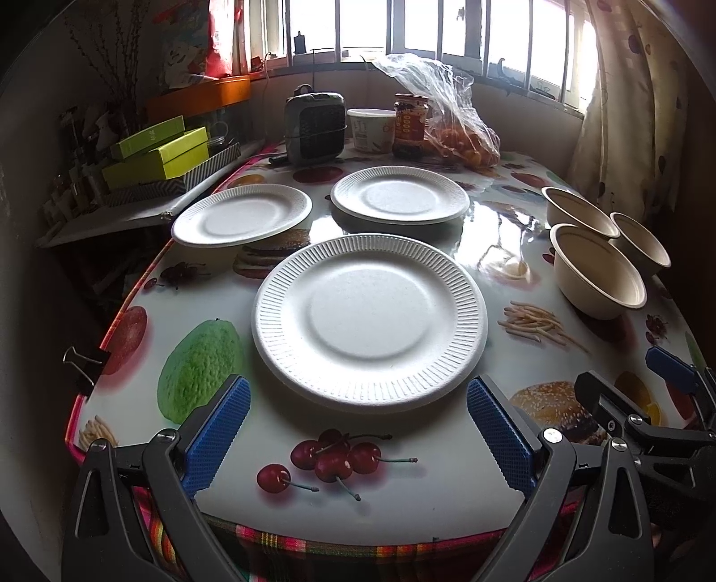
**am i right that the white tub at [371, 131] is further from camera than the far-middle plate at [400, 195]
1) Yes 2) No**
1

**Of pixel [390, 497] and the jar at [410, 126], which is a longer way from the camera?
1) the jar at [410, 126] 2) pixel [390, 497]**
1

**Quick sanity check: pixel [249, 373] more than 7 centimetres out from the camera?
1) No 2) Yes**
2

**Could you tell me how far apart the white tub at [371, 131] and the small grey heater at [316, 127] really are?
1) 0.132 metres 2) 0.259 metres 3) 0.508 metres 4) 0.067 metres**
1

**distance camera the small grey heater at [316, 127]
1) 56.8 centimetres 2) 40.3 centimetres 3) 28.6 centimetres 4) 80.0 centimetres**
2

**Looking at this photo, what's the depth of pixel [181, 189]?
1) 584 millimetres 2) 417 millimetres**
2

